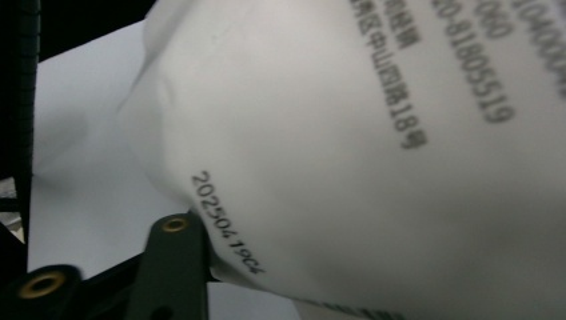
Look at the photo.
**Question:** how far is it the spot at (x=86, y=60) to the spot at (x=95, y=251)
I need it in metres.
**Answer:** 0.243 metres.

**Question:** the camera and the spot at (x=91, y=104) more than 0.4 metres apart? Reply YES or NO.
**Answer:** NO.

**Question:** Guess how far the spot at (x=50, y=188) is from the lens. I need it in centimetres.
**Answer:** 19.5 centimetres.

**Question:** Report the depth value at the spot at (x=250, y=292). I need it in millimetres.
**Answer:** 129 millimetres.

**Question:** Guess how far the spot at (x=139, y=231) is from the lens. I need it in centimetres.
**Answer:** 16.0 centimetres.

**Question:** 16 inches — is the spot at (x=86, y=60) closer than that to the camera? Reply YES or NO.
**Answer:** YES.

